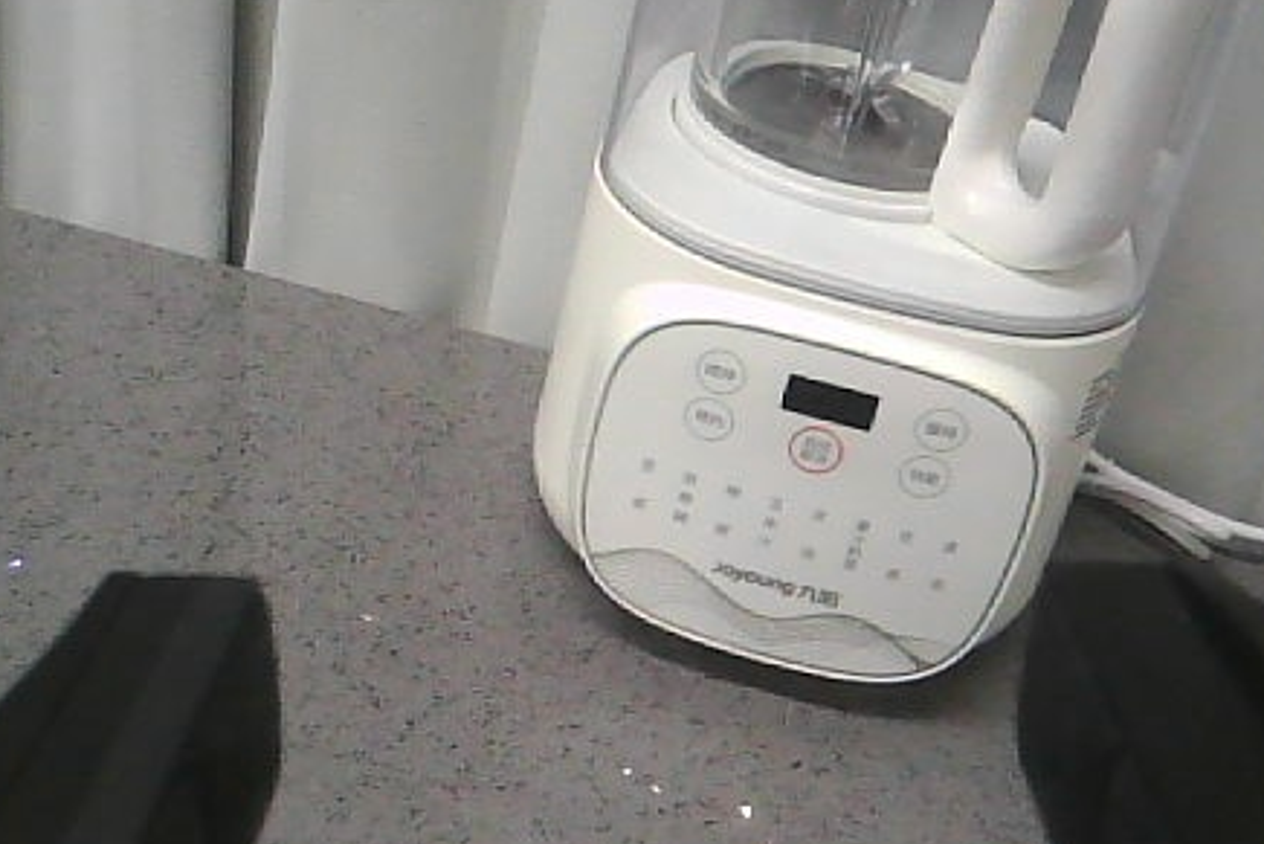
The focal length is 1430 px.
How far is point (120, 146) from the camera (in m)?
0.701
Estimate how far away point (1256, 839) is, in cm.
7.9
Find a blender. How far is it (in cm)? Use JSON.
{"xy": [862, 422], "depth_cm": 46.5}
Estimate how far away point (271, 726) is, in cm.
10.5
